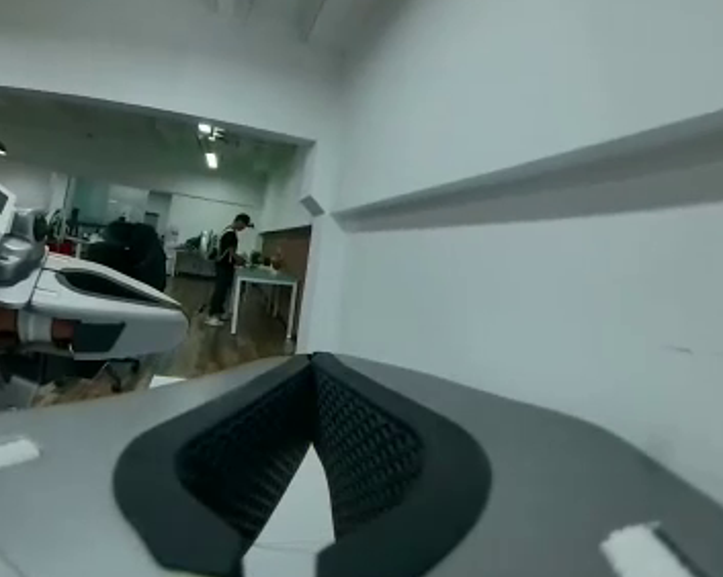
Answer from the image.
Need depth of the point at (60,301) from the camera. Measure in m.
0.128

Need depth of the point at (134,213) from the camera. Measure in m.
3.964

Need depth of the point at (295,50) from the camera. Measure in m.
2.282

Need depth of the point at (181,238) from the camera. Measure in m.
4.295

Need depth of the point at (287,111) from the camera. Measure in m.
2.359

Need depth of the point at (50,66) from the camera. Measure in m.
1.359

